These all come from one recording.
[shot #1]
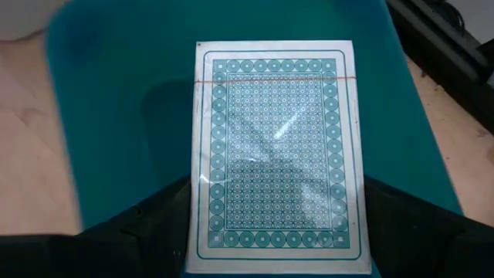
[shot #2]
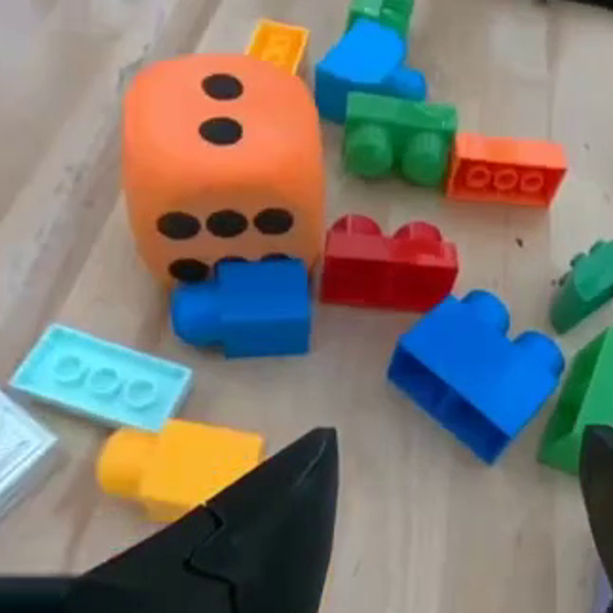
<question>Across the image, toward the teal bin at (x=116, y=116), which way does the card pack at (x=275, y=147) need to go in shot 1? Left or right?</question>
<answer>left</answer>
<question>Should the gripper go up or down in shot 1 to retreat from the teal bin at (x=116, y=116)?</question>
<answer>down</answer>
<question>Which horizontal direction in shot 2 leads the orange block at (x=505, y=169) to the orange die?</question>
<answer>left</answer>
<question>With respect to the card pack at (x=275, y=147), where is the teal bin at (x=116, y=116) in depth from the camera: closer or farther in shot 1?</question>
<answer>farther</answer>
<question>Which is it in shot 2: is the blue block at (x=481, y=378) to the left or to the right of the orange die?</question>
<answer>right</answer>
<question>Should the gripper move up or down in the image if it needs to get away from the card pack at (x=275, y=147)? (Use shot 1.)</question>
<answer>down</answer>
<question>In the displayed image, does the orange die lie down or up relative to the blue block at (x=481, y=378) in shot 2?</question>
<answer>up</answer>
